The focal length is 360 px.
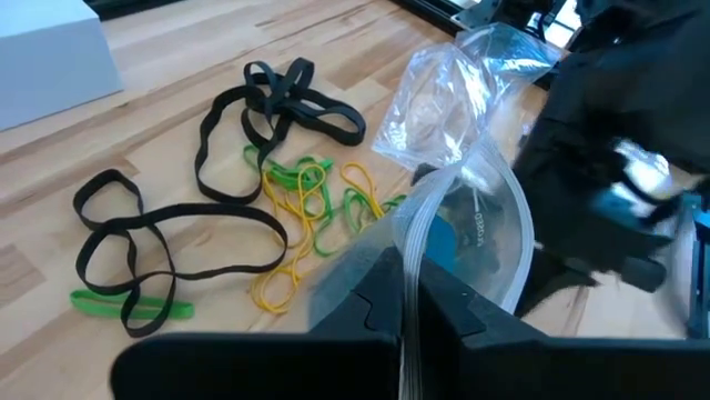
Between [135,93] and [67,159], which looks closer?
[67,159]

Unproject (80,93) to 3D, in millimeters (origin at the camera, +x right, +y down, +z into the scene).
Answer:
(-271, -106, 345)

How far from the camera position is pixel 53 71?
0.32m

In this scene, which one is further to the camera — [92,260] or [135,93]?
[135,93]

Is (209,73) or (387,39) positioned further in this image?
(387,39)

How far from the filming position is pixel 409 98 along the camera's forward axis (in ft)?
1.36

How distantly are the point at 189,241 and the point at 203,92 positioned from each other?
0.19m

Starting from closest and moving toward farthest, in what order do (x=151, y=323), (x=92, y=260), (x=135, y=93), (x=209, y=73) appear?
(x=151, y=323), (x=92, y=260), (x=135, y=93), (x=209, y=73)

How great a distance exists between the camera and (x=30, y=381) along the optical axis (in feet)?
0.72

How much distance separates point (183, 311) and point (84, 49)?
0.847 feet

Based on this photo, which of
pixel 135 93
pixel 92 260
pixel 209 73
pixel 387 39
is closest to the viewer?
pixel 92 260

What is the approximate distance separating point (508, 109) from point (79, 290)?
1.719 feet

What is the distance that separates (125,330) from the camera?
24.5 cm

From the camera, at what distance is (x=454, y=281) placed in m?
0.08

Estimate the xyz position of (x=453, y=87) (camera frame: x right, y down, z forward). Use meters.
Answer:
(0.114, -0.140, 0.434)

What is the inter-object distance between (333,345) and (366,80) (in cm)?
48.2

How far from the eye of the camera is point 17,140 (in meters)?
0.31

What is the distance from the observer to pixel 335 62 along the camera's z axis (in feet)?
1.61

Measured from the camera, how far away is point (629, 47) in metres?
0.18

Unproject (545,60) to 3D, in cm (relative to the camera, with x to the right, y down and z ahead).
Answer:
(27.0, -20.6, 51.5)

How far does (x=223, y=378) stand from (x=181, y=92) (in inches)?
16.71

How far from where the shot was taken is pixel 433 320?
0.232 feet

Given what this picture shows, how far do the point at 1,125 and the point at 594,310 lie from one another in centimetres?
56.7
